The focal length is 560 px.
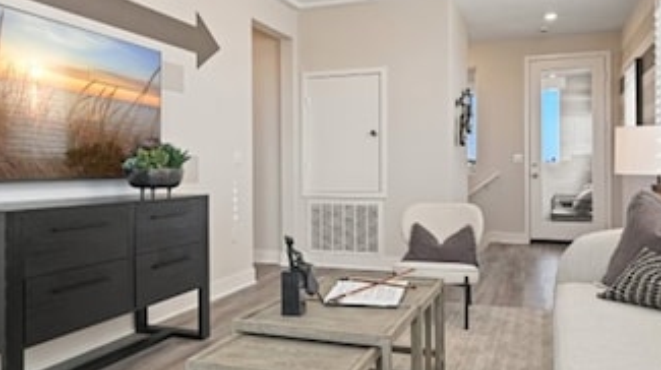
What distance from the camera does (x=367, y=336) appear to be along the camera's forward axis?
172 cm

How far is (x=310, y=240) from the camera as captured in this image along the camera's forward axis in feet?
18.8

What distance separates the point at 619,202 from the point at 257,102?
445 centimetres

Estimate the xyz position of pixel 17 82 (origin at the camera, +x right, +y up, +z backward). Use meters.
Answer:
(-1.44, 0.48, -2.63)

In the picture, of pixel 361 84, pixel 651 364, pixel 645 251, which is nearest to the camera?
pixel 651 364

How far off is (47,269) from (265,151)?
12.3 feet

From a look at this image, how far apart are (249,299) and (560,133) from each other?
4.69m

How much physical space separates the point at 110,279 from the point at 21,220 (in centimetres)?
59

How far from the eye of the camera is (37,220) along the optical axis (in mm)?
2326

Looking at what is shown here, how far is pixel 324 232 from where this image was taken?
568 centimetres

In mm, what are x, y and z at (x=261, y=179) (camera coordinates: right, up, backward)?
(-728, 62, -6024)

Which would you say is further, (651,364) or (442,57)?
(442,57)

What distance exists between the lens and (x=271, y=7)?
202 inches

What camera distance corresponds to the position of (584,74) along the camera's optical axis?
22.5 feet

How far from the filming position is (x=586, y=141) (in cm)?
688

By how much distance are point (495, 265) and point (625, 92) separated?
2.36m

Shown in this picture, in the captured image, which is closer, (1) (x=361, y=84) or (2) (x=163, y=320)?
(2) (x=163, y=320)

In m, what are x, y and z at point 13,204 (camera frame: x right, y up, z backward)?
(-1.40, -0.08, -2.54)

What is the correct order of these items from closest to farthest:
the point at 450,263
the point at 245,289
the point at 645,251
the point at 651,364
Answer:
the point at 651,364 → the point at 645,251 → the point at 450,263 → the point at 245,289

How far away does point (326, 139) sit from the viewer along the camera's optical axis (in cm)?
566

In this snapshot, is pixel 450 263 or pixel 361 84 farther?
pixel 361 84

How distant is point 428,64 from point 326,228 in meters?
1.90

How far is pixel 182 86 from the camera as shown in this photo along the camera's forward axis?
12.8 ft
